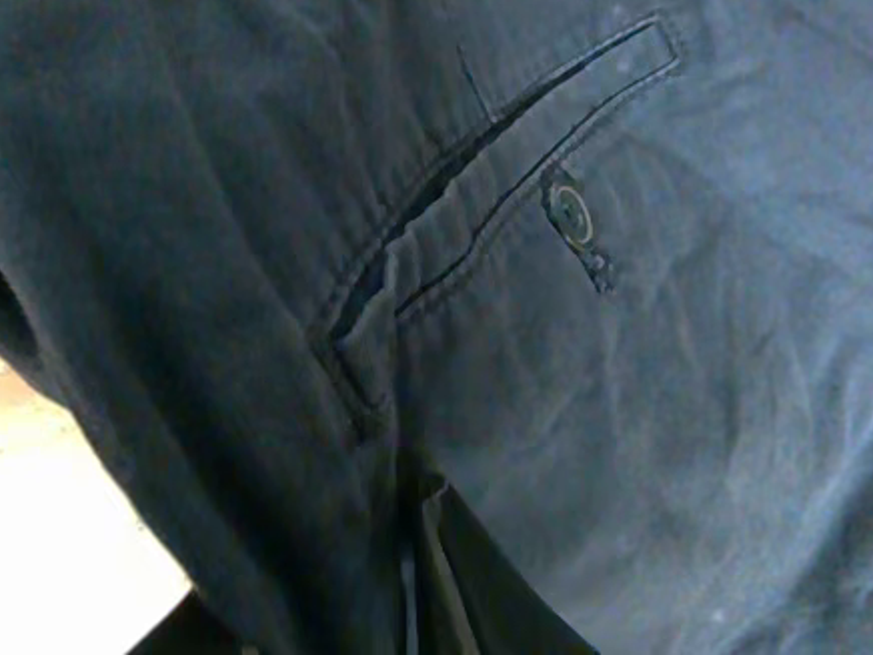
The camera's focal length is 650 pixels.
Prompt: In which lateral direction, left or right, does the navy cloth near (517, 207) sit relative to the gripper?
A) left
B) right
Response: B

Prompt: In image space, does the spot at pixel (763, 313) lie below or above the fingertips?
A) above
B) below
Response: A

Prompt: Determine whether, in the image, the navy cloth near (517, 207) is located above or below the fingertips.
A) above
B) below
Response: A

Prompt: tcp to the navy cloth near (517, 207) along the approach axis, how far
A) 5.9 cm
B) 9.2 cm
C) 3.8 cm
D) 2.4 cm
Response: B

